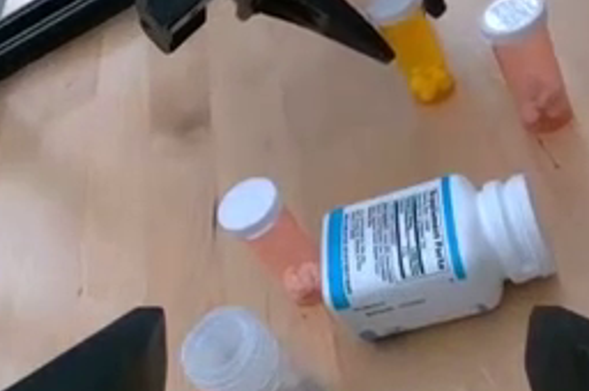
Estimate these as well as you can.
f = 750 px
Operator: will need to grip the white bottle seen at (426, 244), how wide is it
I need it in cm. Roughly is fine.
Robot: 5 centimeters
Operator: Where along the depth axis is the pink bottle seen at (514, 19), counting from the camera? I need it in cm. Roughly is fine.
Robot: 29 centimeters
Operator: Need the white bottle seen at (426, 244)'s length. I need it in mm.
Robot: 81 millimeters
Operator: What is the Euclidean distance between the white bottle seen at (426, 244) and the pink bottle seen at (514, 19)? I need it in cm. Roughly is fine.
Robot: 10 centimeters
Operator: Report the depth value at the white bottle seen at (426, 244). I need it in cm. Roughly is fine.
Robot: 27 centimeters
